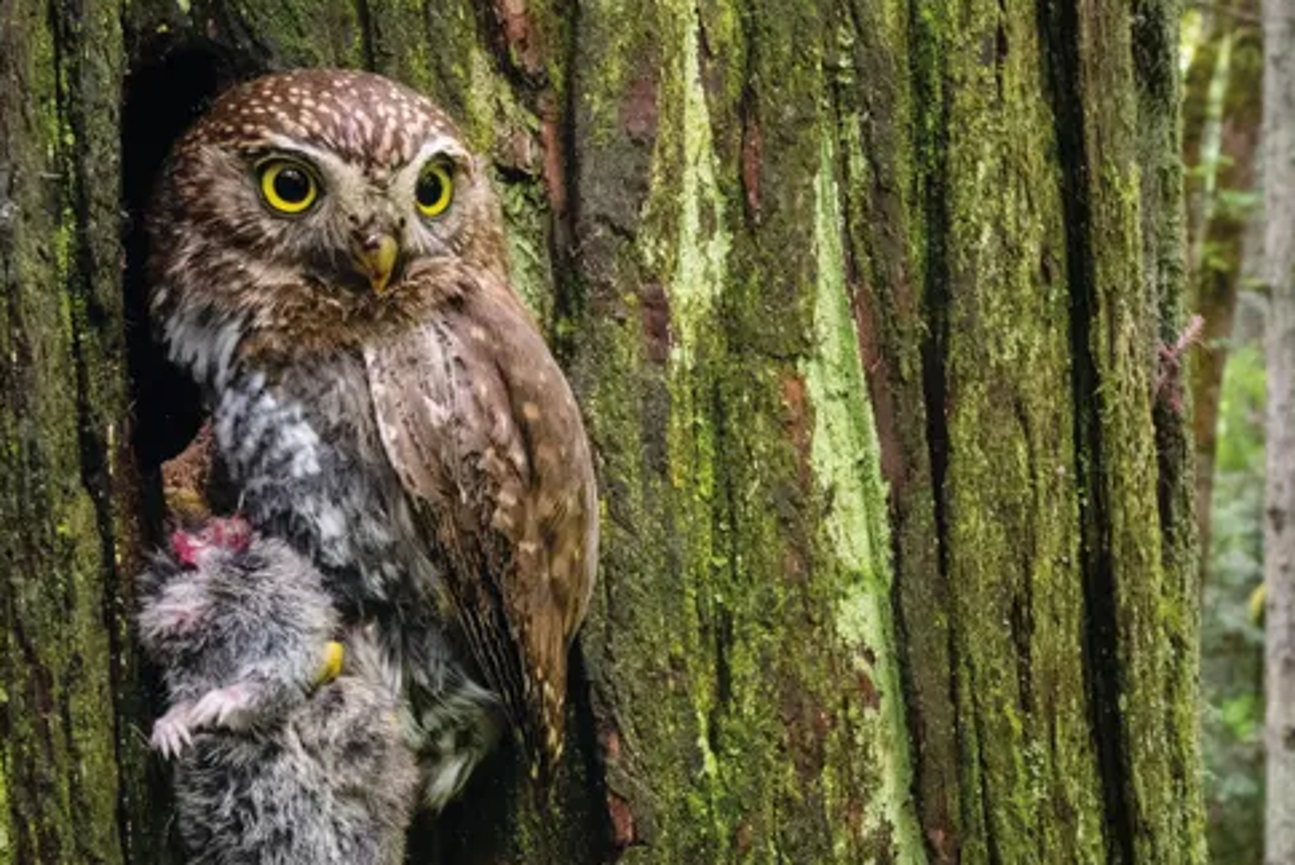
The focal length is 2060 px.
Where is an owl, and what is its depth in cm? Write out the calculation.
Position in the image: (383, 395)
Edges: (258, 84), (539, 761)
Span in the image = √((539 - 258)² + (761 - 84)²) = 733 px
Physical span ≈ 15.5 cm
Distance from the camera = focal length · physical span / span in the image = 2060 · 15.5 / 733 = 43.6 cm
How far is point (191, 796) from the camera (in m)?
0.402
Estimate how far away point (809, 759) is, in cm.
45.0
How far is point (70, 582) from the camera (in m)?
0.376
